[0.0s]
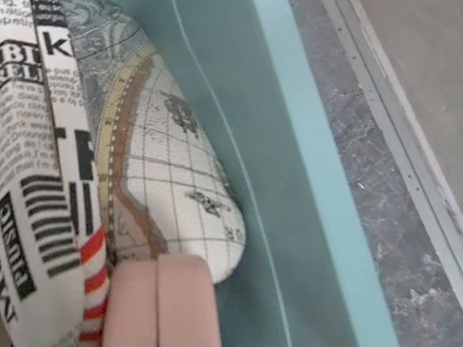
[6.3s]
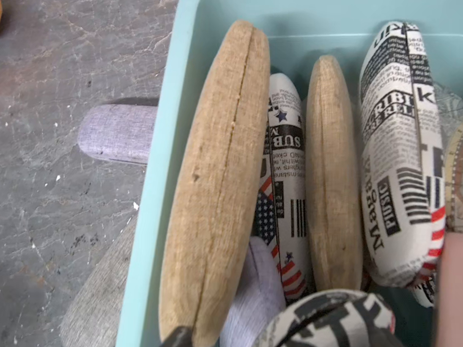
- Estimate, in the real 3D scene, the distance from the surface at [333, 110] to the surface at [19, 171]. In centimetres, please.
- 40.7 cm.
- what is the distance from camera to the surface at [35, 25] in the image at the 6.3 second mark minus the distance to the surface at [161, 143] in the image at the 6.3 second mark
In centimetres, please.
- 31.5 cm.
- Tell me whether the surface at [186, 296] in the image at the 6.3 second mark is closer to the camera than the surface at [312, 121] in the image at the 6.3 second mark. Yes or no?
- Yes.
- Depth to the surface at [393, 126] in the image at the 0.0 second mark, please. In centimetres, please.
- 44.5 cm.
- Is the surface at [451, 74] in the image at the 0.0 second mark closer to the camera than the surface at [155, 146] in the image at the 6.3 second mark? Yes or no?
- No.
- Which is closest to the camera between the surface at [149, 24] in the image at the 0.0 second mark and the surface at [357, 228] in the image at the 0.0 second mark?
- The surface at [357, 228] in the image at the 0.0 second mark.
